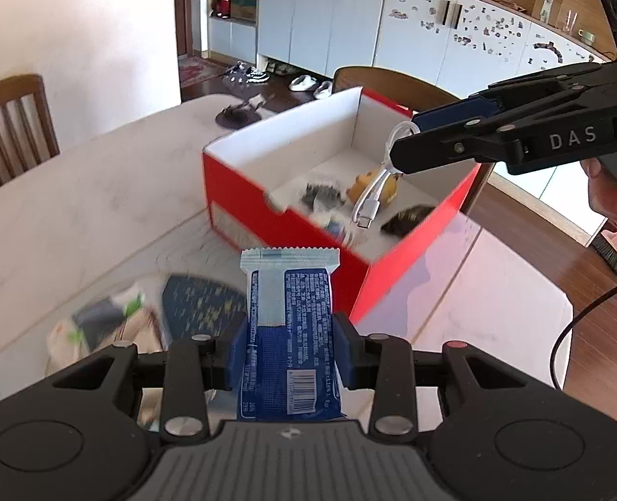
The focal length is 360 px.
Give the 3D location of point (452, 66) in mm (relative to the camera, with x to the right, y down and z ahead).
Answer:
(799, -991, 1656)

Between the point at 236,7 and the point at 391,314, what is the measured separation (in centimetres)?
284.0

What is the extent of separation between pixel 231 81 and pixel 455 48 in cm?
167.8

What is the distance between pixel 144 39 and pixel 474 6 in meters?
1.563

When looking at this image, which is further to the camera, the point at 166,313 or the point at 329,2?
the point at 329,2

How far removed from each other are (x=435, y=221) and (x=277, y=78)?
260.8 cm

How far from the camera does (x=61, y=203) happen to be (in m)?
0.413

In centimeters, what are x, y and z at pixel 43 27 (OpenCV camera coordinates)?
(-80.5, -67.8, 70.6)

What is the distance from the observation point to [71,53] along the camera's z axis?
0.842 metres

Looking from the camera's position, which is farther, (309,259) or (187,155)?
(187,155)

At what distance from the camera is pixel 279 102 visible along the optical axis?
2.300 meters

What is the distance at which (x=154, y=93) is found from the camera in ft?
3.995

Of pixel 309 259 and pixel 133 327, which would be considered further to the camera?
pixel 133 327

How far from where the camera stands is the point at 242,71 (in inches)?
96.42

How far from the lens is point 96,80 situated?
98.2 centimetres

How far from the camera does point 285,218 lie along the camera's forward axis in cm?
30.3

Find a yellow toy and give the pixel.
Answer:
[365,183]

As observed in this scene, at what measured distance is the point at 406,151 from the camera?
6.50 inches
